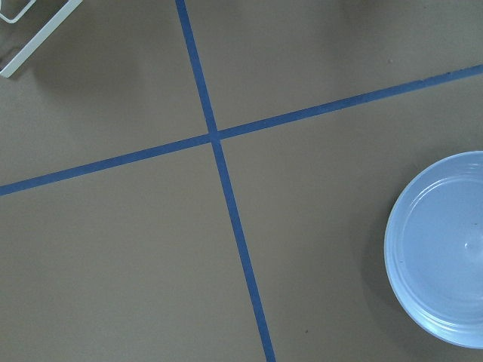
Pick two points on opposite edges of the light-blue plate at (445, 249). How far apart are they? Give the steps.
True size: about 17.8 cm
Opposite edges: (433, 164), (433, 335)
Size in the image = 335 - 164 = 171 px
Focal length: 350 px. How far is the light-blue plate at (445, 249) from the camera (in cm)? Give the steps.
Depth = focal length * true size / size in the image = 350 * 17.8 / 171 = 36.4 cm
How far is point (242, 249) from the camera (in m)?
0.38
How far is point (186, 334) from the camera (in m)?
0.38
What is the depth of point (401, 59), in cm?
38.0
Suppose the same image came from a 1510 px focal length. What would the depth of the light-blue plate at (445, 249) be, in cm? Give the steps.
Depth = focal length * true size / size in the image = 1510 * 17.8 / 171 = 157.2 cm
